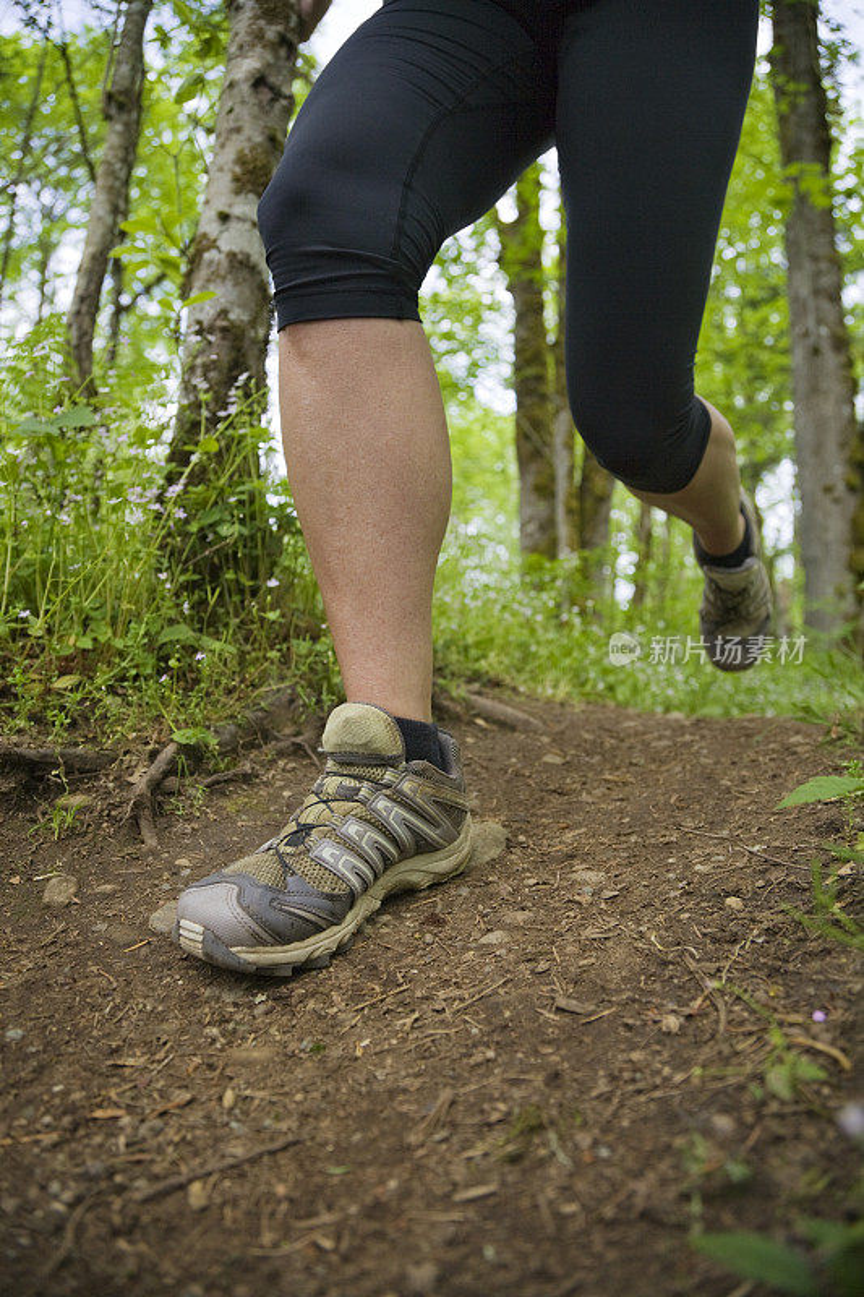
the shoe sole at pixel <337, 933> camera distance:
0.776 m
